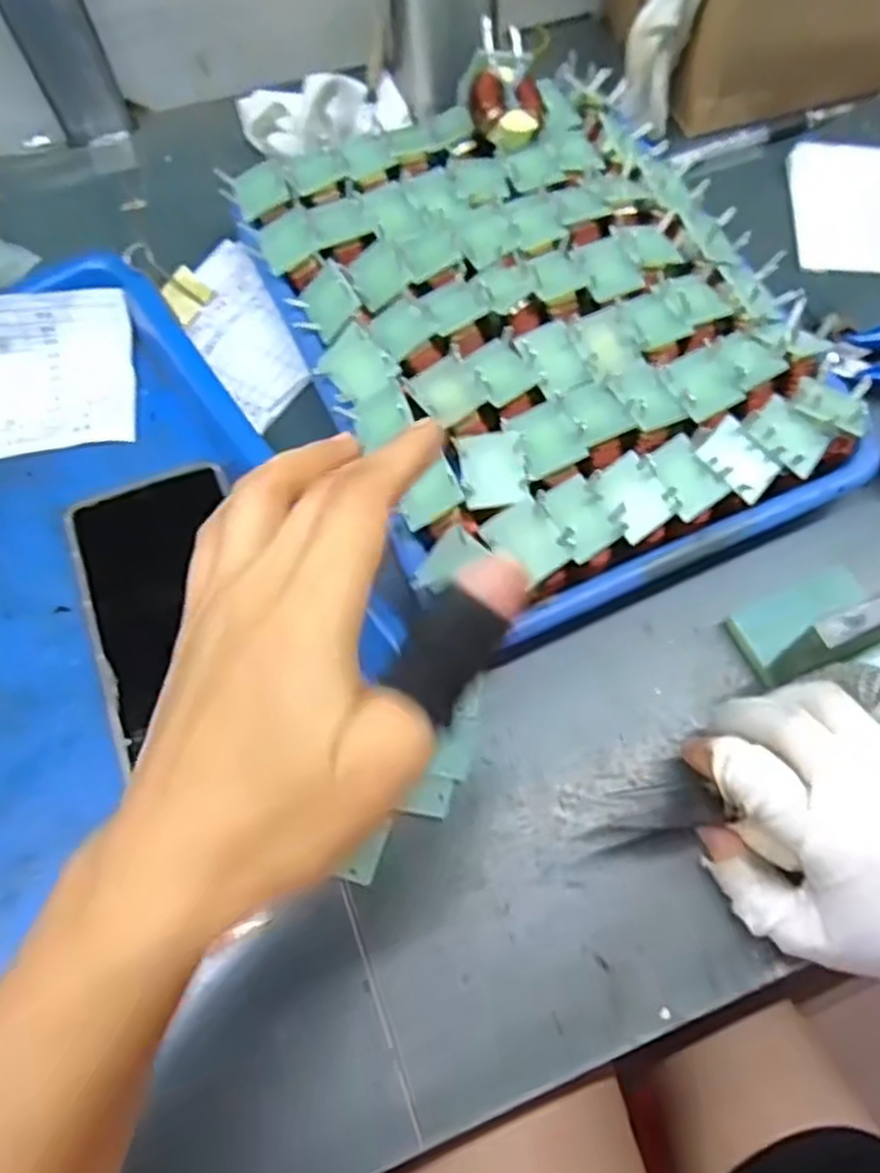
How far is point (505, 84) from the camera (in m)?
0.408
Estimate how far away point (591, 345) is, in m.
0.378
